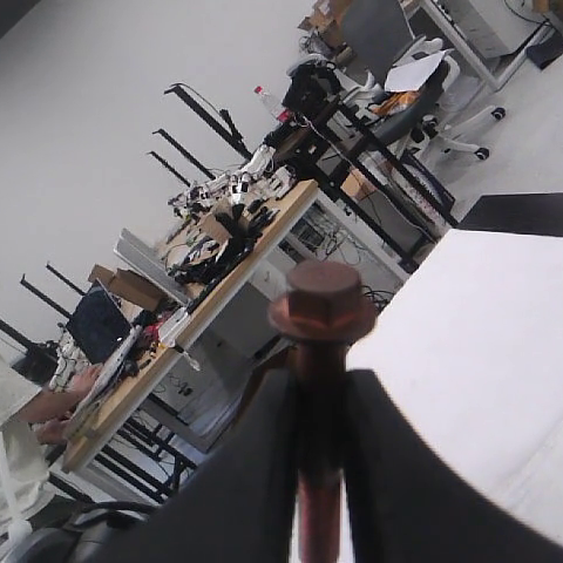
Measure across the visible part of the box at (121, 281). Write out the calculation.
True span: about 28.8 cm
Edges: (93, 268), (160, 301)
Span in the image = sqrt((160 - 93)^2 + (301 - 268)^2) = 75 px
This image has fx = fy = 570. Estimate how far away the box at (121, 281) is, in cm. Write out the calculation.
Distance from the camera = focal length * true span / span in the image = 570 * 28.8 / 75 = 218.9 cm
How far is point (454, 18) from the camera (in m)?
3.696
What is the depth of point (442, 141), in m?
3.268
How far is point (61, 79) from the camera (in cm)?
466.4
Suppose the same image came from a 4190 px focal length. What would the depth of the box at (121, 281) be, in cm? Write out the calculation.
Distance from the camera = focal length * true span / span in the image = 4190 * 28.8 / 75 = 1609.0 cm
